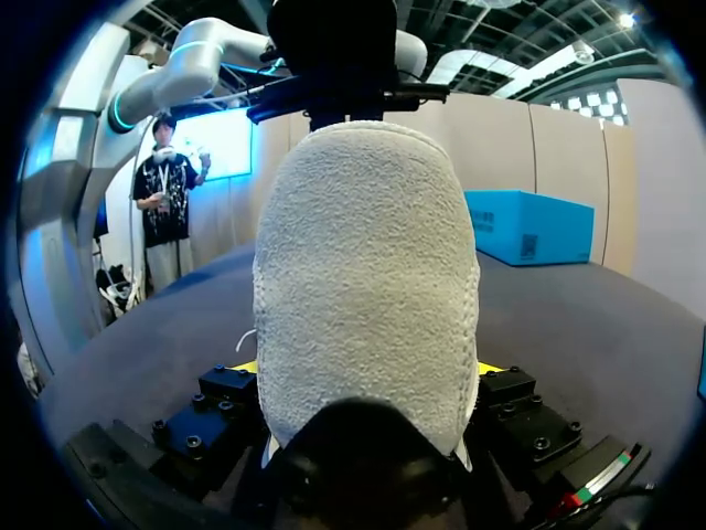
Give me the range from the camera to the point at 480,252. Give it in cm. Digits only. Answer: 48.7
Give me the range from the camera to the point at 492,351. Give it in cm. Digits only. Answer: 16.0
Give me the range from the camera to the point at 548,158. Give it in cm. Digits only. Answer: 137.4
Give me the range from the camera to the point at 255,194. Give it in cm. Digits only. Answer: 174.2
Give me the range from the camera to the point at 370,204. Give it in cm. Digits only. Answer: 6.2
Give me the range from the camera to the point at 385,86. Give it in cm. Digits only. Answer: 11.1
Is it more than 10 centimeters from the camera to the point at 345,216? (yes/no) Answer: No
